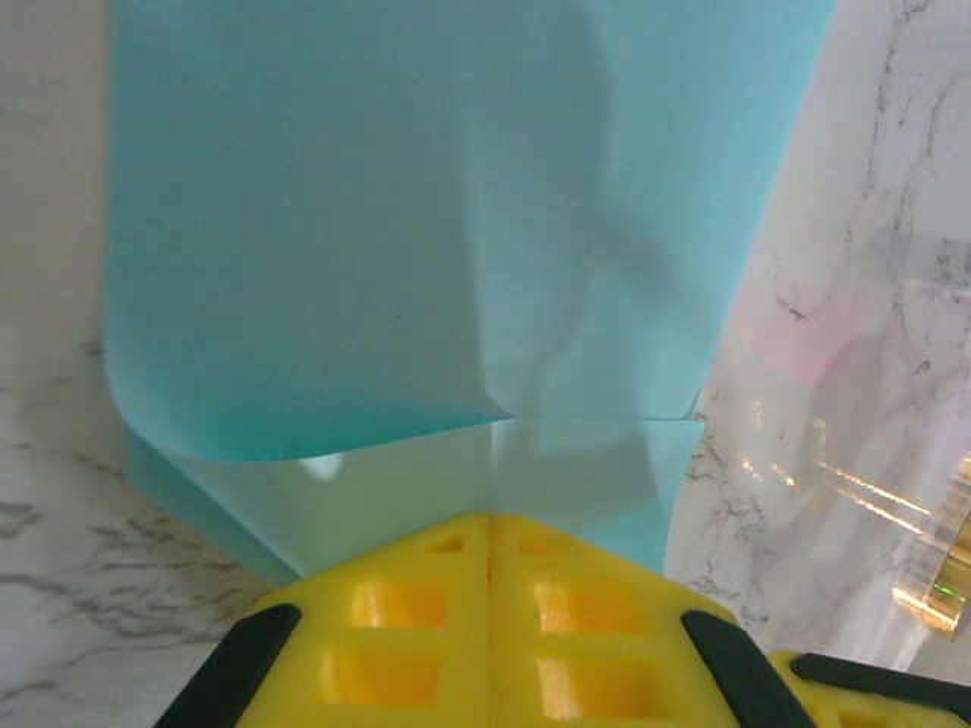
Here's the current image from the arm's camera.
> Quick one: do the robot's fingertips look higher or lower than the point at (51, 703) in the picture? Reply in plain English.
In the picture, the robot's fingertips appear higher than the point at (51, 703).
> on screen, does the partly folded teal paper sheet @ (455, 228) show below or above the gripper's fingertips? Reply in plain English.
The partly folded teal paper sheet @ (455, 228) appears above the gripper's fingertips in the photo.
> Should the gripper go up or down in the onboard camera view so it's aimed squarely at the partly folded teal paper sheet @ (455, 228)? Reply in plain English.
Go up.
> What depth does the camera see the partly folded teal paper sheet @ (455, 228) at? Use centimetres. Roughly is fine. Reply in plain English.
It's about 7 cm away.
